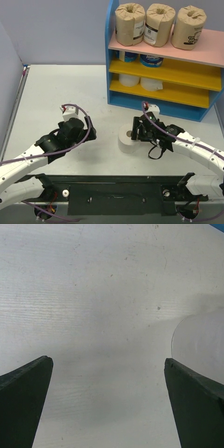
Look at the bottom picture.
Determine how far the end effector tips are from the roll seen at (x=216, y=347).
A. 0.089 meters
B. 0.147 meters
B

